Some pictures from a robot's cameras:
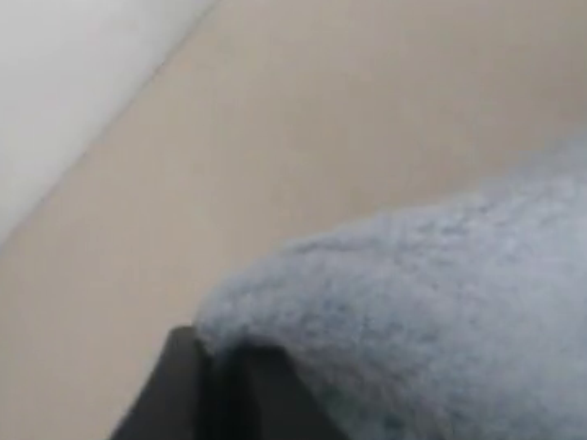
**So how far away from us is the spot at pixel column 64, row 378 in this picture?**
573 millimeters

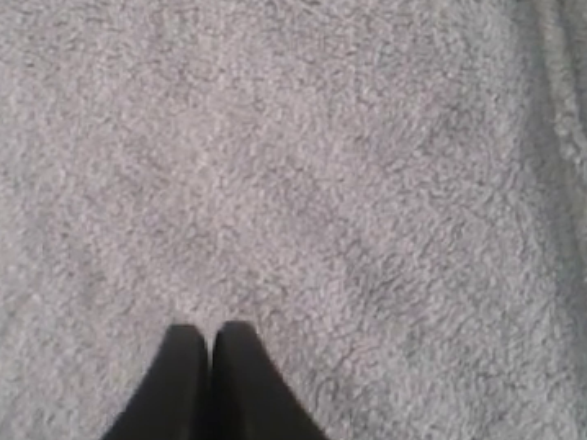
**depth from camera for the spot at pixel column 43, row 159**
198 millimeters

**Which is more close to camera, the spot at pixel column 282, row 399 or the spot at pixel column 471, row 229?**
The spot at pixel column 282, row 399

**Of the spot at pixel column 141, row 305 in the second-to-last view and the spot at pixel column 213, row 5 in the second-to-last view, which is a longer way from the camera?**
The spot at pixel column 213, row 5 in the second-to-last view

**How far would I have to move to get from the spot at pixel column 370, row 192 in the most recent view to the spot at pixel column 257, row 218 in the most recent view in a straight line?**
28 millimeters

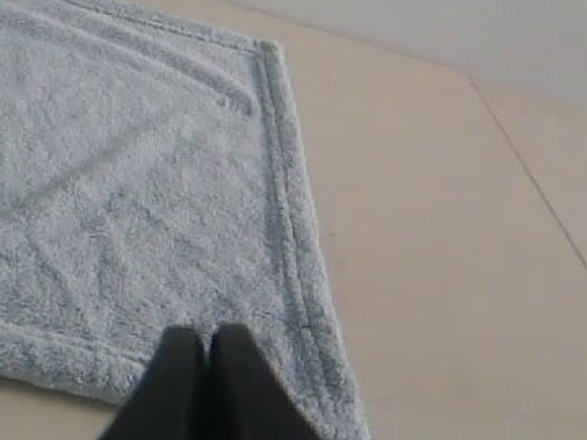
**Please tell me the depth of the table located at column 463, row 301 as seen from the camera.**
467 millimeters

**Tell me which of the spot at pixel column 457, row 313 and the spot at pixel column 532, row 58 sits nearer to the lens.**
The spot at pixel column 457, row 313

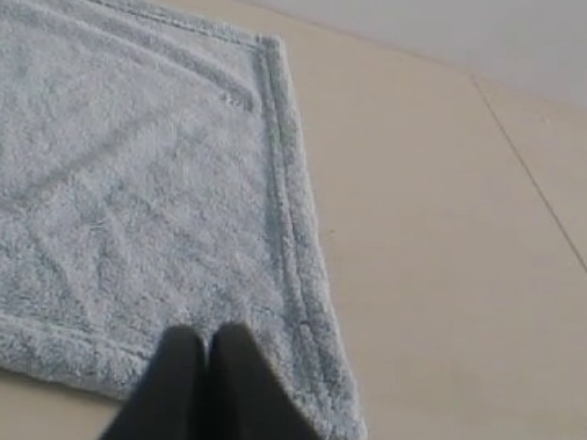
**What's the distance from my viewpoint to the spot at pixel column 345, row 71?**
638 millimeters

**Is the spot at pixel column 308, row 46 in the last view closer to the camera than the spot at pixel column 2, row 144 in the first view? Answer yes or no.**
Yes

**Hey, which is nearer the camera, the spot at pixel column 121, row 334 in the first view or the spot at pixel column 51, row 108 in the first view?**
The spot at pixel column 121, row 334 in the first view

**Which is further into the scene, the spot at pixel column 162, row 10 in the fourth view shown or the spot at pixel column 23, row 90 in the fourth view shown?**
The spot at pixel column 162, row 10 in the fourth view shown

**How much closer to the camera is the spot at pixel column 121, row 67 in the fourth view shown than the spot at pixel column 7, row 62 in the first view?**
239 millimeters

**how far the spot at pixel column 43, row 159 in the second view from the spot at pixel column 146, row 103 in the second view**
30 millimeters

